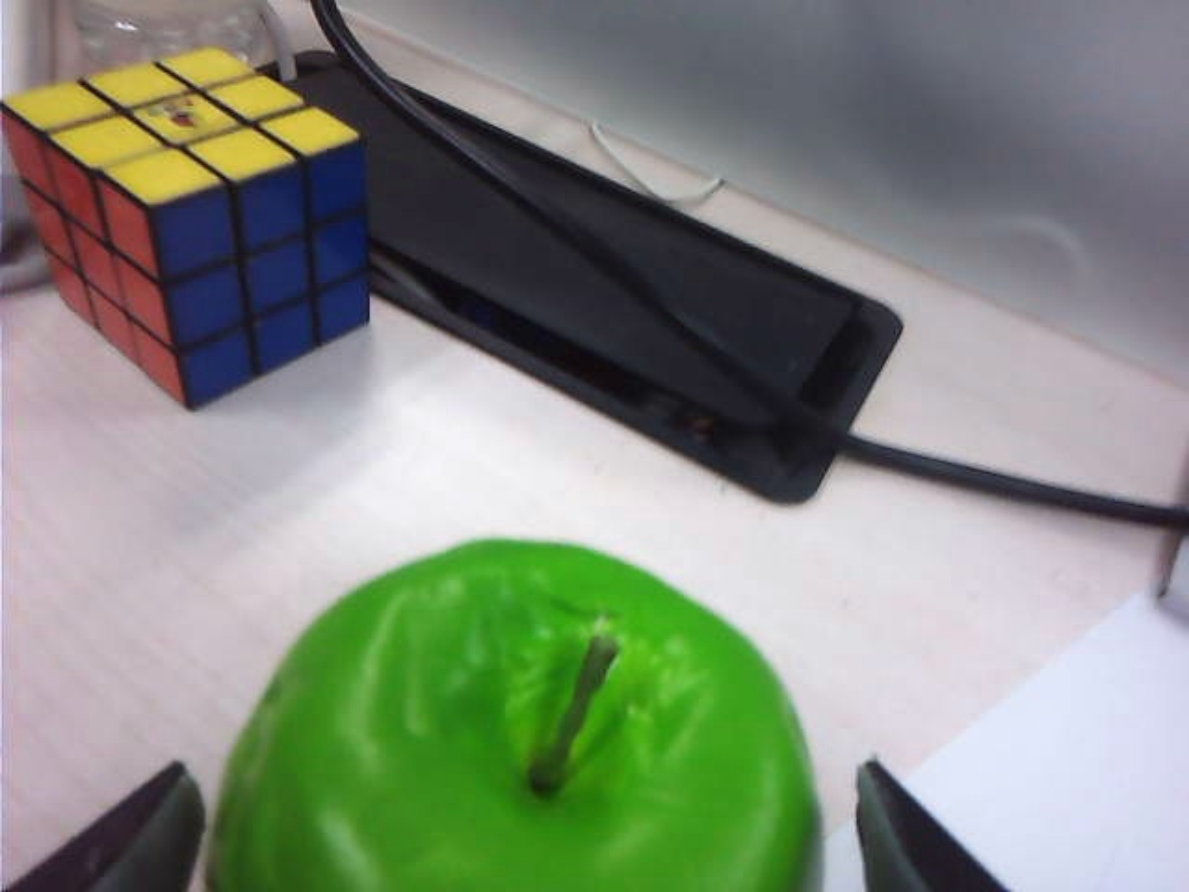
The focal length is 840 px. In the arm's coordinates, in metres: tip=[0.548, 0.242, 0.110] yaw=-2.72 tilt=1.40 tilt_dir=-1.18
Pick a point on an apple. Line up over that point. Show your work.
Apple: at (521, 734)
Spot straight below the gripper: (526, 772)
Gap right in the image ≈ -0.001 m
Gap up in the image ≈ 0.003 m
Image right, in the arm's axes = (cos(yaw), sin(yaw)) = (cos(-2.72), sin(-2.72)) = (-0.912, -0.409)
Image up, in the arm's axes = (-sin(yaw), cos(yaw)) = (0.409, -0.912)
Move = gap right × image right + gap up × image up = -0.001 × (-0.912, -0.409) + 0.003 × (0.409, -0.912) = (0.002, -0.002) m
New position = tip + move = (0.548, 0.242) + (0.002, -0.002) = (0.550, 0.240) m
Distance to move = √(0.002² + (-0.002)²) = 0.003 m
Lined up already (within 0.02 m)? 0.003 < 0.02, so yes
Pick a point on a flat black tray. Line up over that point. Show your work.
Flat black tray: at (634, 326)
Spot straight below the gripper: (526, 772)
Gap right in the image ≈ 0.023 m
Gap up in the image ≈ 0.165 m
Image right, in the arm's axes = (cos(yaw), sin(yaw)) = (cos(-2.72), sin(-2.72)) = (-0.912, -0.409)
Image up, in the arm's axes = (-sin(yaw), cos(yaw)) = (0.409, -0.912)
Move = gap right × image right + gap up × image up = 0.023 × (-0.912, -0.409) + 0.165 × (0.409, -0.912) = (0.047, -0.160) m
New position = tip + move = (0.548, 0.242) + (0.047, -0.160) = (0.595, 0.082) m
Distance to move = √(0.047² + (-0.160)²) = 0.167 m
Lined up already (within 0.02 m)? 0.167 ≥ 0.02, so no
